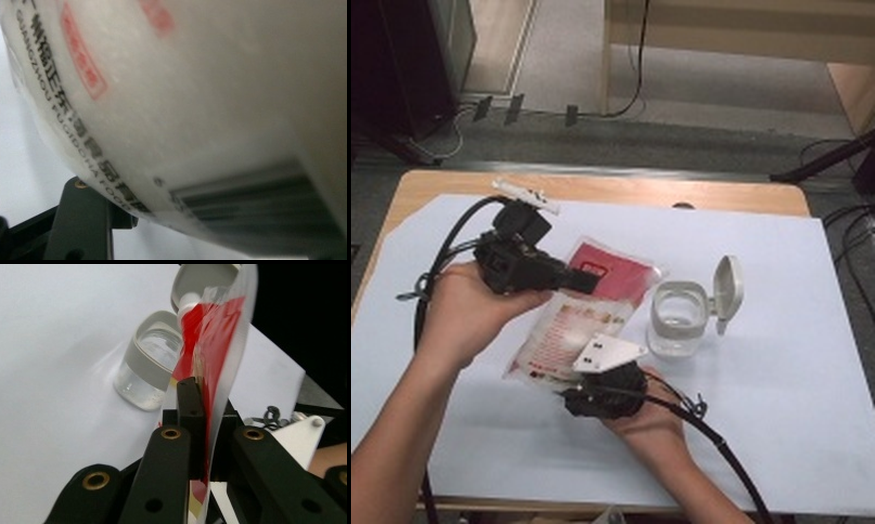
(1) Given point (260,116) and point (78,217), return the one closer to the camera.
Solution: point (260,116)
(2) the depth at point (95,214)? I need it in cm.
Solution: 6.8 centimetres
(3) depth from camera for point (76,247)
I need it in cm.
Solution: 5.8 centimetres
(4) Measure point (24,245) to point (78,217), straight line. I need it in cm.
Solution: 1.9 centimetres
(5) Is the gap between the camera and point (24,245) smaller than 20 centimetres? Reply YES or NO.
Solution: YES
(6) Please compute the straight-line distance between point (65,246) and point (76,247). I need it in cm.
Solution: 0.3 centimetres
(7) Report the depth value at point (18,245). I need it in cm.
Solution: 6.9 centimetres
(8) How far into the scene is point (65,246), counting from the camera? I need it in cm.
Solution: 5.8 centimetres
